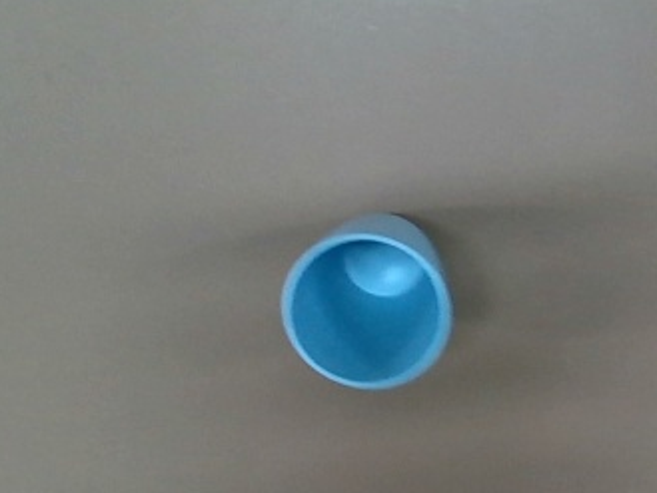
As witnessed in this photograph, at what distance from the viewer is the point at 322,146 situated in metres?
0.459

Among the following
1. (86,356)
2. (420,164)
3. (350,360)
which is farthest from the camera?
(86,356)

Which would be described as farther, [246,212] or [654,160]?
[246,212]

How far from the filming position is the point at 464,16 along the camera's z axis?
427 mm

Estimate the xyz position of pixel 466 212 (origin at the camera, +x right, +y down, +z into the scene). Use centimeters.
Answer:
(8.2, -2.0, 45.7)

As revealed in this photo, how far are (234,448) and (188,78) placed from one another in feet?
0.780

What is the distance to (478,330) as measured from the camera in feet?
1.566

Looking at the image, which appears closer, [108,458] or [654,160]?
[654,160]

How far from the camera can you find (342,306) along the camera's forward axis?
454 mm

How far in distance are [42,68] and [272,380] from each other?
0.730 feet

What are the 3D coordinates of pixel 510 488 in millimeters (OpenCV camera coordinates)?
(123, 165, 505)

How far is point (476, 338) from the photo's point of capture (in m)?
0.479

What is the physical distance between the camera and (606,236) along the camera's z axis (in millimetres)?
448

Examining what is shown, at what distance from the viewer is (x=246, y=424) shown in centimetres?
51.9

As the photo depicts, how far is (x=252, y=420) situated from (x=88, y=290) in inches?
5.14

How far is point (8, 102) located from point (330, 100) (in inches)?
7.19

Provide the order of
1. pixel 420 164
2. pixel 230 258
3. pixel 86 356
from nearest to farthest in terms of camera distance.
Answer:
pixel 420 164 → pixel 230 258 → pixel 86 356

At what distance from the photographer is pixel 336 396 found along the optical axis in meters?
0.504

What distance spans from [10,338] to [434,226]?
281 millimetres

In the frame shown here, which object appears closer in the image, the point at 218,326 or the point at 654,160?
the point at 654,160

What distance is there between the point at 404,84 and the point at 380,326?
0.451ft

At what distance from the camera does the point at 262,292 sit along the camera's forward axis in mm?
491

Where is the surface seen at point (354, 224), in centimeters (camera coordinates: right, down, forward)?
(1.5, -1.1, 43.1)
